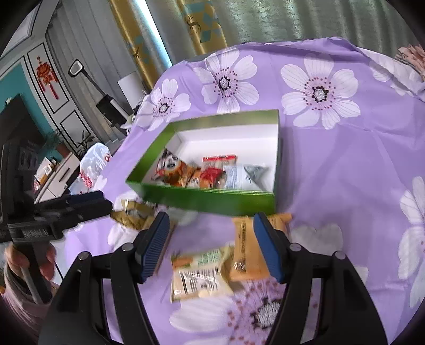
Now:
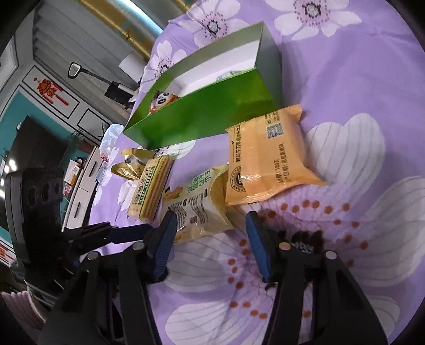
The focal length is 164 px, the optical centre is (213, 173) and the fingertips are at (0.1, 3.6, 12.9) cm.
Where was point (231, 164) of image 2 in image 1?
[237, 252]
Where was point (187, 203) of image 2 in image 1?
[200, 274]
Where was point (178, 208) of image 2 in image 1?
[191, 276]
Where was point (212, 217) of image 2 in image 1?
[221, 287]
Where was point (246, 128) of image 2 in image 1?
[250, 229]
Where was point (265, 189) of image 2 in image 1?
[259, 274]
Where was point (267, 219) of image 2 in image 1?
[256, 289]
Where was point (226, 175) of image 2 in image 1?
[231, 258]
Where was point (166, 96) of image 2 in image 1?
[175, 162]
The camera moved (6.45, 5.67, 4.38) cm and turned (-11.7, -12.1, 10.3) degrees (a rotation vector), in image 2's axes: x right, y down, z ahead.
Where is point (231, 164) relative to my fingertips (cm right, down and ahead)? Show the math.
Match in image 1: (237, 252)
Lens distortion: too large to triangulate
Depth ≈ 13.5 cm
Right of the camera = (x − centre x) × depth ÷ focal length = (231 − 213) × 13.5 ÷ 164 = 1.5 cm
Down from the camera = (y − centre y) × depth ÷ focal length = (164 − 173) × 13.5 ÷ 164 = -0.7 cm
From the fingertips = (right, down, depth) − fingertips = (1.5, -0.7, 13.5) − (0.1, 3.6, 12.9) = (1.4, -4.3, 0.6) cm
Between the fingers? no
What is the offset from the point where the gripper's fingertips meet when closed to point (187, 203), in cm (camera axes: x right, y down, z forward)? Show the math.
Match in image 1: (200, 274)
Lens distortion: noticeable, but triangulation still works here
With the camera's turn undone = (200, 274) rotated by (11.7, 12.1, -10.3) degrees = (248, 231)
Parallax in x = 248 − 187 = 61 px
Pixels from centre = 248 − 213 = 35 px
Depth = (focal length × move right − pixels from centre × move ahead) ÷ parallax = (164 × 6.45 − 35 × 4.38) ÷ 61 = (1057.8 − 153.3) ÷ 61 = 904.5 ÷ 61 = 14.8 cm
Right of the camera = (x − centre x) × depth ÷ focal length = (187 − 213) × 14.8 ÷ 164 = -2.3 cm
Down from the camera = (y − centre y) × depth ÷ focal length = (203 − 173) × 14.8 ÷ 164 = 2.7 cm
From the fingertips = (right, down, depth) − fingertips = (-2.3, 2.7, 14.8) − (0.1, 3.6, 12.9) = (-2.4, -0.9, 1.9) cm
Between the fingers? no
